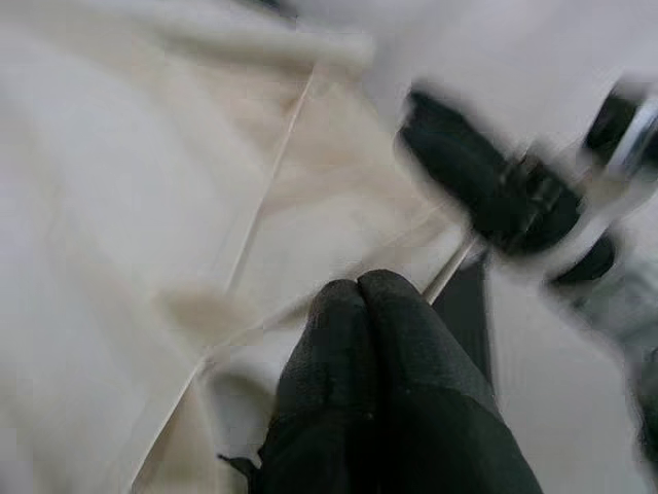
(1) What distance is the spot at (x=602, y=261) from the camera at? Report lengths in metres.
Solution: Approximately 0.234 m
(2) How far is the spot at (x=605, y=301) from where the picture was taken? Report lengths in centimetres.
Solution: Approximately 25.6 cm
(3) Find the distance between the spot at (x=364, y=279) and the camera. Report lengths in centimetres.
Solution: Approximately 9.1 cm
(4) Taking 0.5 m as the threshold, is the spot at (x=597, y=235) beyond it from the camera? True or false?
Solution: False
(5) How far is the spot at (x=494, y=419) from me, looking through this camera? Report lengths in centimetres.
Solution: Approximately 6.1 cm
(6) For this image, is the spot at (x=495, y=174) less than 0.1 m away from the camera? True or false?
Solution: False
